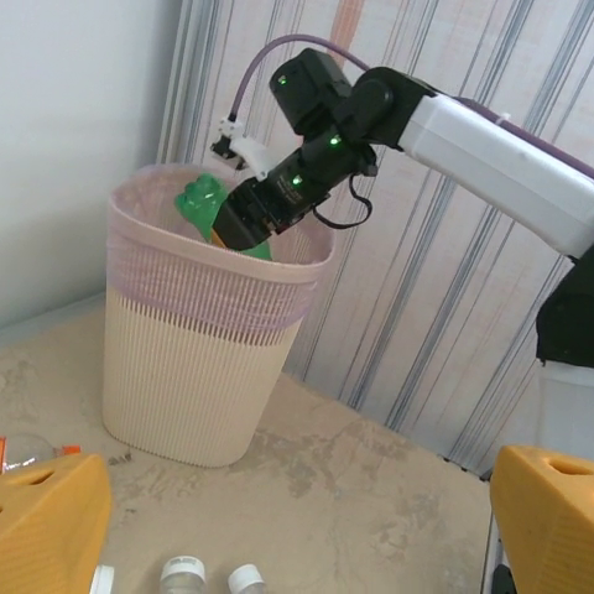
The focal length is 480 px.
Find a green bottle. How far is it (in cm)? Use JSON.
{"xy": [202, 198], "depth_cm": 58.3}
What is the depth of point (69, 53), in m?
0.691
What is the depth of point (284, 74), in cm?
48.6
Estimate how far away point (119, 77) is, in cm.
78.5
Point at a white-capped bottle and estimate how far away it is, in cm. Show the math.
Location: (182, 576)
Edges: (161, 574), (204, 574)
Size in the image = 204 - 161 = 43 px
Actual size ≈ 4.0 cm
Depth = focal length · actual size / size in the image = 480 · 4.0 / 43 = 44.7 cm
